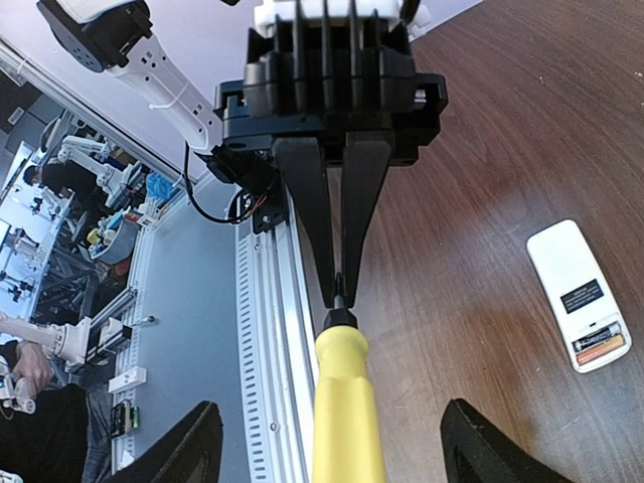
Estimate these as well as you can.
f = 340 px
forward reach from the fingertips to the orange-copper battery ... 3.3in
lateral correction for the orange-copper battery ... right: 9.0in
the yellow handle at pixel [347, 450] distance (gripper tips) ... 1.1in
